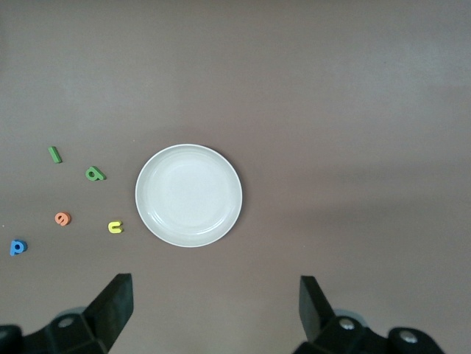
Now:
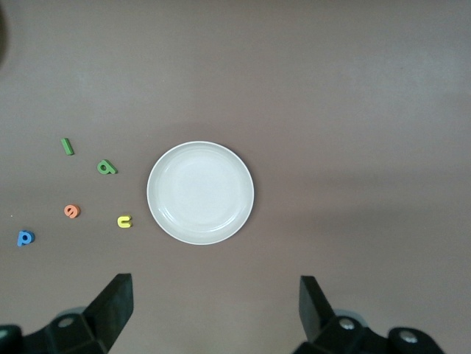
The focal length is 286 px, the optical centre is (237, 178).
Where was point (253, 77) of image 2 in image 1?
[236, 77]
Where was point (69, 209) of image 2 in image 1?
[60, 217]
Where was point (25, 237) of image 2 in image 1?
[17, 247]
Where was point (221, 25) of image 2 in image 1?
[202, 27]
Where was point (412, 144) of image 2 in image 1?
[399, 138]
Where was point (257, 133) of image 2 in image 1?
[243, 134]
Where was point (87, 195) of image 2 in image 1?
[77, 202]
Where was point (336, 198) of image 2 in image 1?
[326, 195]
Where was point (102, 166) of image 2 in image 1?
[90, 172]
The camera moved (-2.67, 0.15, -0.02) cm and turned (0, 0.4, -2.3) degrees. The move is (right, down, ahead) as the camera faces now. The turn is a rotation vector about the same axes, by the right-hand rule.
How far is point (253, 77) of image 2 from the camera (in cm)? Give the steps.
Same point in image 1: (236, 77)
Lens distortion: small
Without the rotation = (236, 77) rotated by (0, -0.4, 2.3) degrees = (238, 77)
Disparity in x = 238 - 253 = -15 px
Pixels from centre = 238 - 237 = 1 px
Depth = (focal length × move right - pixels from centre × move ahead) / disparity = (286 × (-2.67) - 1 × (-0.02)) / (-15) = (-763.62 - (-0.02)) / (-15) = -763.6 / (-15) = 50.9 cm
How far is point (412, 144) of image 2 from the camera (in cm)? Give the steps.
Same point in image 1: (399, 138)
Lens distortion: small
Without the rotation = (399, 138) rotated by (0, -0.4, 2.3) degrees = (398, 145)
Disparity in x = 398 - 412 = -14 px
Pixels from centre = 398 - 237 = 161 px
Depth = (focal length × move right - pixels from centre × move ahead) / disparity = (286 × (-2.67) - 161 × (-0.02)) / (-14) = (-763.62 - (-3.22)) / (-14) = -760.4 / (-14) = 54.3 cm
